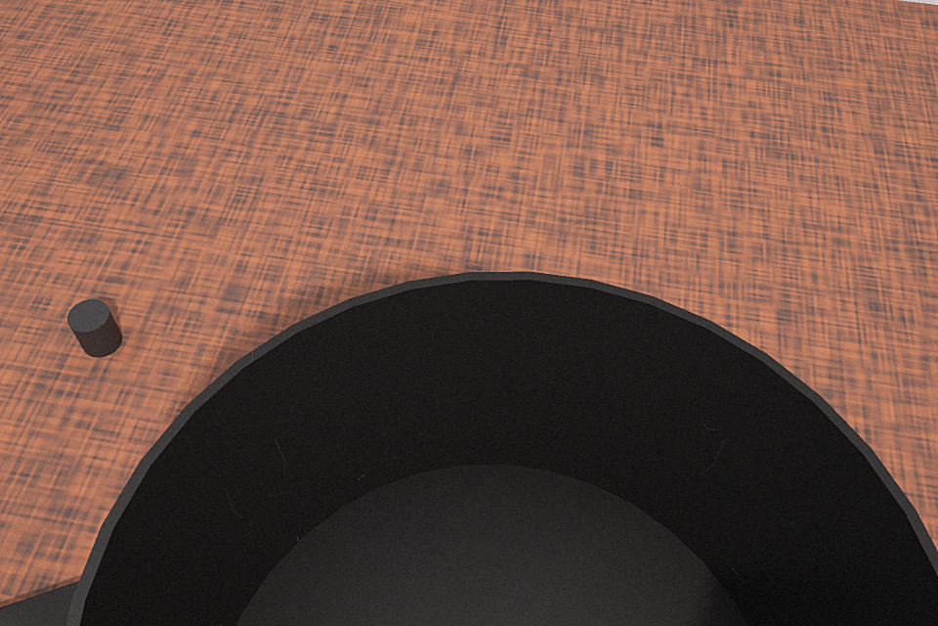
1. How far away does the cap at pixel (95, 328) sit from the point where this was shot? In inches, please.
14.0
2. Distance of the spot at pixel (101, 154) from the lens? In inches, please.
17.2
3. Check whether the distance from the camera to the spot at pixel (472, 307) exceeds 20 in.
No
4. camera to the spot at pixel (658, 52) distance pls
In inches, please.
19.5
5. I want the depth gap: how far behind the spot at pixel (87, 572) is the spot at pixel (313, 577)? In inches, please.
4.5
